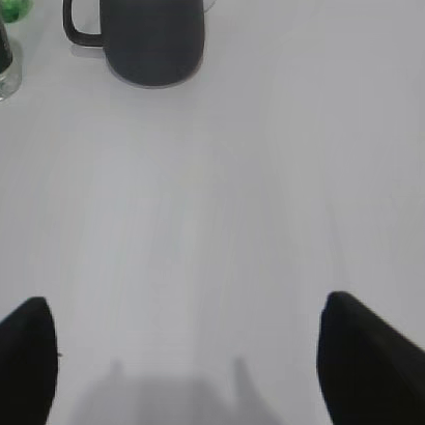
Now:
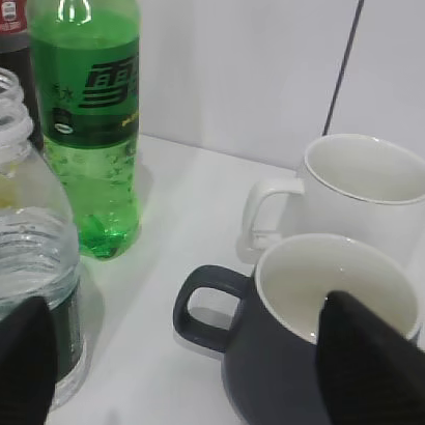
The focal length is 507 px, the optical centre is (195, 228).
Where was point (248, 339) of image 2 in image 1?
[107, 16]
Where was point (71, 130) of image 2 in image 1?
out of view
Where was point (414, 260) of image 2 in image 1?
out of view
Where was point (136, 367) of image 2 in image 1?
[51, 72]
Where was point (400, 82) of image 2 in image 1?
out of view
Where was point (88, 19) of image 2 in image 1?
out of view
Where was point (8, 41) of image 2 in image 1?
out of view
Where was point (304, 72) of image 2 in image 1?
out of view
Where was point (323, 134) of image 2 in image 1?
out of view
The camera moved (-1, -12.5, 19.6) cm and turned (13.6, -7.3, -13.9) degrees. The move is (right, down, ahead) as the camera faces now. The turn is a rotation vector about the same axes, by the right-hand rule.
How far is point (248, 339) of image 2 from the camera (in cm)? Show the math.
Match in image 1: (107, 16)
Lens distortion: small
Without the rotation = (107, 16) rotated by (-13.6, 7.3, 13.9) degrees = (211, 141)
Shift in y = 141 - 339 = -198 px
Pixels from centre = 141 - 228 = -87 px
Depth = (focal length * move down - pixels from centre * move ahead) / shift = (507 * (-12.5) - (-87) * 19.6) / (-198) = (-6337.5 - (-1705.2)) / (-198) = -4632.3 / (-198) = 23.4 cm
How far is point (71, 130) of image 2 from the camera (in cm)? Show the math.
Match in image 1: out of view, so can't triangulate
Estimated depth ≈ 28.7 cm
